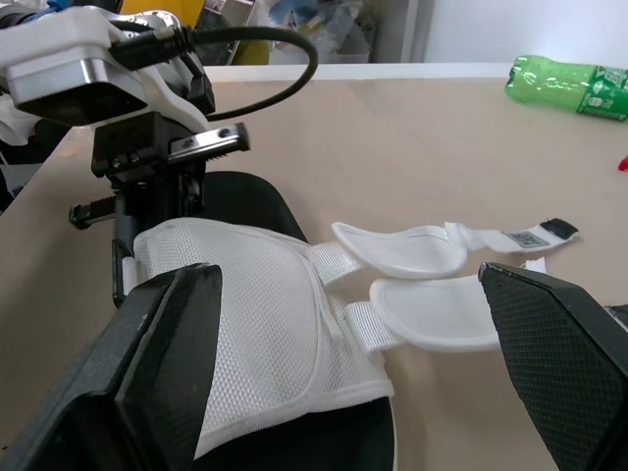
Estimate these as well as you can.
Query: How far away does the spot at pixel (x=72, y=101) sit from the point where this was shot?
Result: 14.8 centimetres
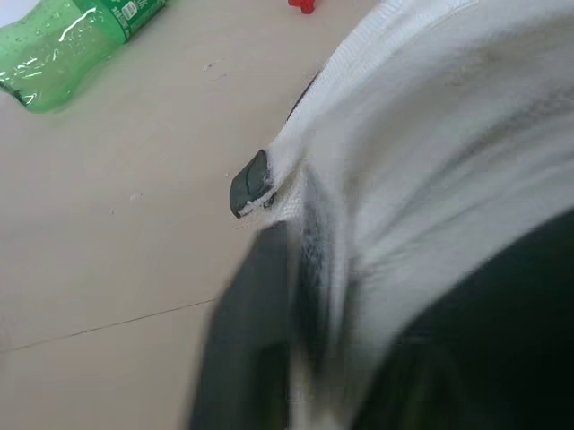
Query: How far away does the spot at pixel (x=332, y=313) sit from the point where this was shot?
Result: 6.9 centimetres
